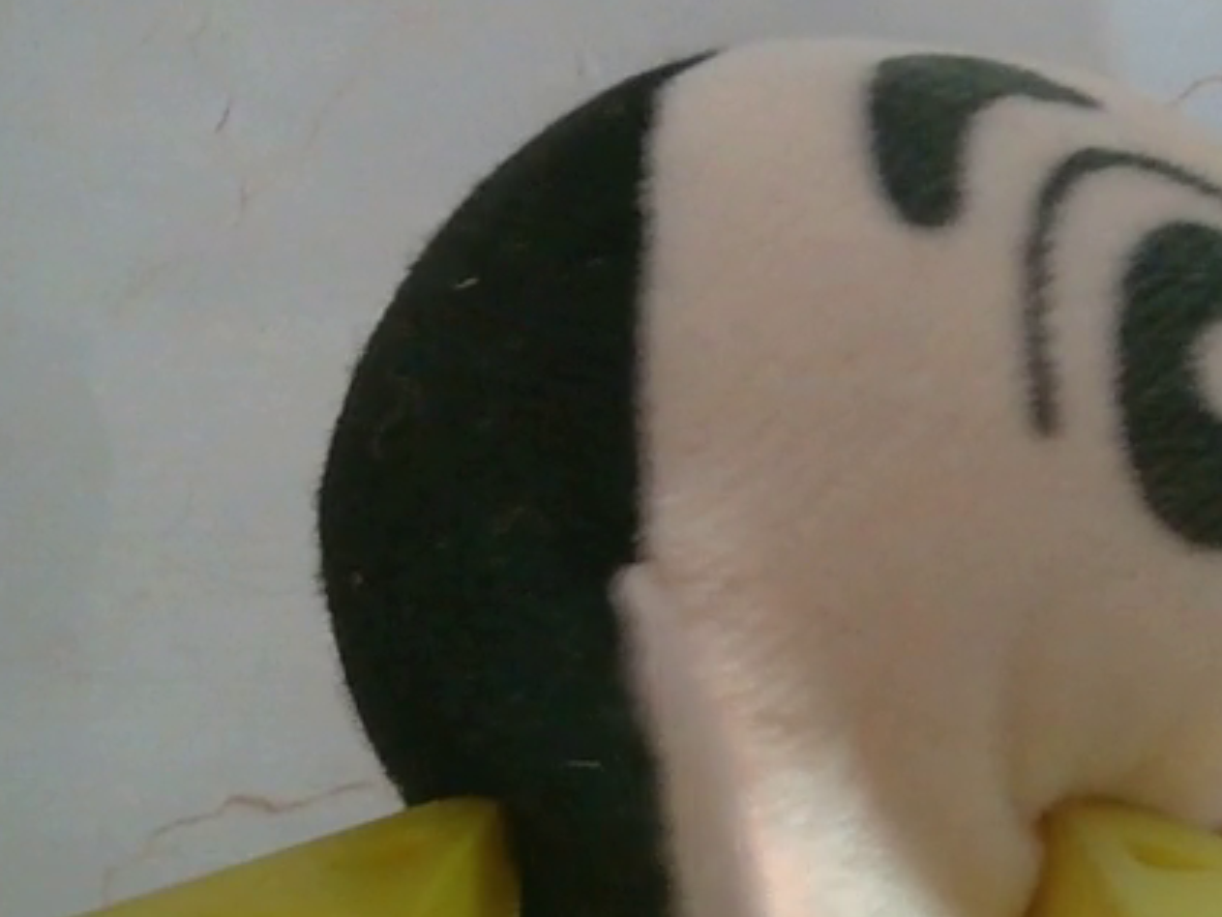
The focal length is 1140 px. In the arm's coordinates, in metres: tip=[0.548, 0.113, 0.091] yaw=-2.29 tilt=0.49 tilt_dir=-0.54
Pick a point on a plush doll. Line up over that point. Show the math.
Plush doll: pixel (997, 506)
Spot straight below the gripper: (774, 854)
Error right in the image ≈ 0.017 m
Error up in the image ≈ 0.029 m
Image right, in the arm's axes = (cos(yaw), sin(yaw)) = (cos(-2.29), sin(-2.29)) = (-0.659, -0.752)
Image up, in the arm's axes = (-sin(yaw), cos(yaw)) = (0.752, -0.659)
Move = error right × image right + error up × image up = 0.017 × (-0.659, -0.752) + 0.029 × (0.752, -0.659) = (0.011, -0.032) m
Goal = tip + move = (0.548, 0.113) + (0.011, -0.032) = (0.559, 0.081) m
Length of the move = √(0.011² + (-0.032)²) = 0.034 m
Lined up to begin with (within 0.02 m)? 0.034 ≥ 0.02, so no
